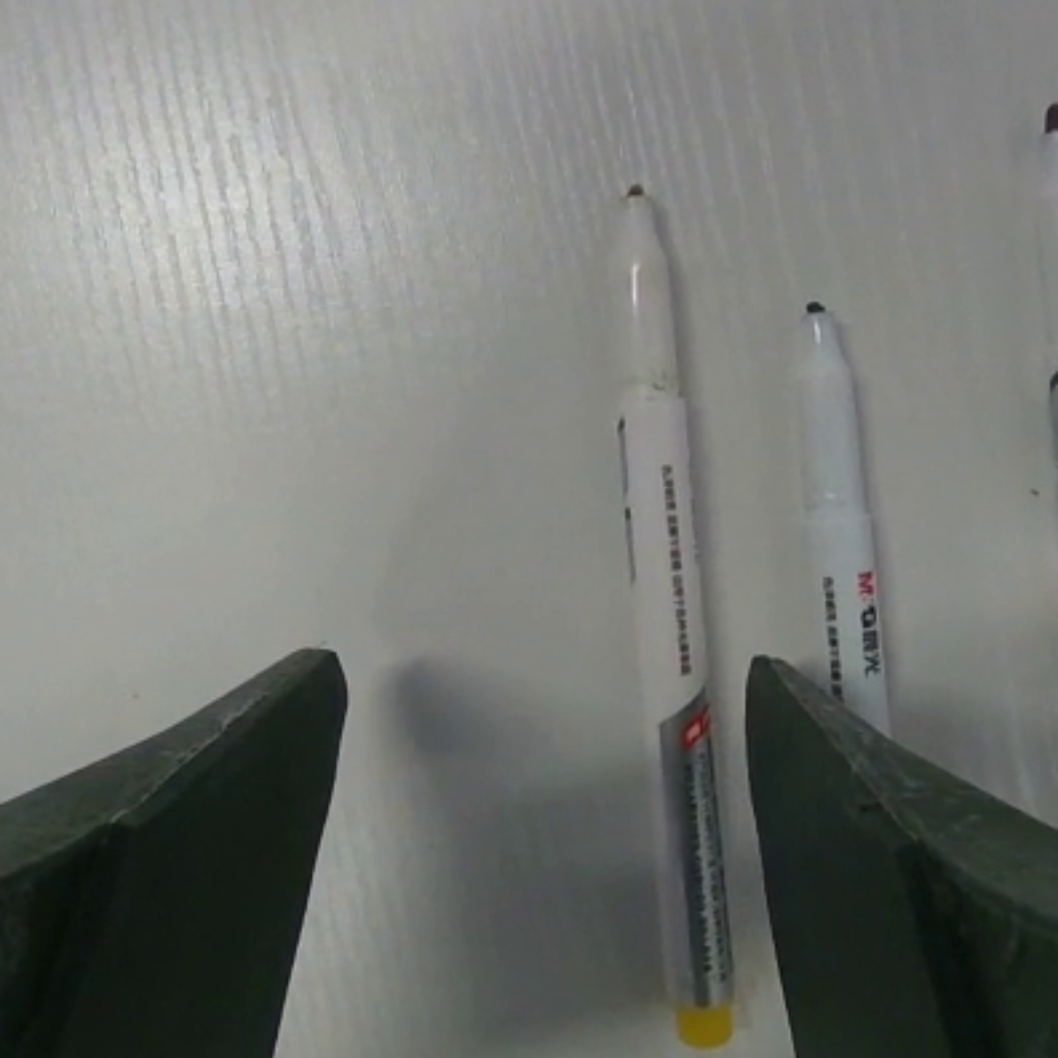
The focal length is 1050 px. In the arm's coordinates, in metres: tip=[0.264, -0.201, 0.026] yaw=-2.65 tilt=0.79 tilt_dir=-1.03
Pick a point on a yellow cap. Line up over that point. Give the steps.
Yellow cap: pixel (706, 1027)
Going straight down, the gripper lands at: (595, 667)
Offset right in the image ≈ 0.018 m
Offset up in the image ≈ -0.056 m
Image right, in the arm's axes = (cos(yaw), sin(yaw)) = (cos(-2.65), sin(-2.65)) = (-0.882, -0.472)
Image up, in the arm's axes = (-sin(yaw), cos(yaw)) = (0.472, -0.882)
Move = offset right × image right + offset up × image up = 0.018 × (-0.882, -0.472) + (-0.056) × (0.472, -0.882) = (-0.042, 0.041) m
Goal = tip + move = (0.264, -0.201) + (-0.042, 0.041) = (0.222, -0.160) m
Distance to move = √((-0.042)² + 0.041²) = 0.059 m
Lined up before moving (within 0.02 m)? 0.059 ≥ 0.02, so no
